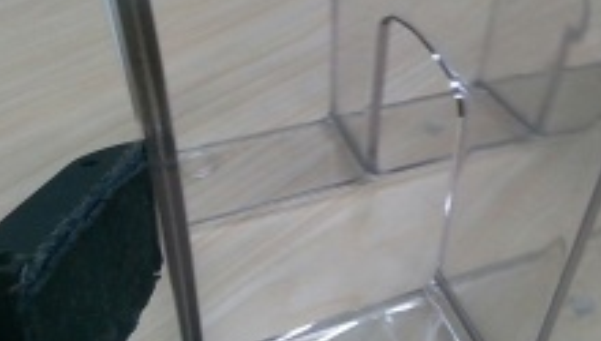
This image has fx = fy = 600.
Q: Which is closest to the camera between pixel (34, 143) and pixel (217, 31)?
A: pixel (34, 143)
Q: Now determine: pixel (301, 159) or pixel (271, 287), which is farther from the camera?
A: pixel (301, 159)
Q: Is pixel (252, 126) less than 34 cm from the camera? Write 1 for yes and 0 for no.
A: 1
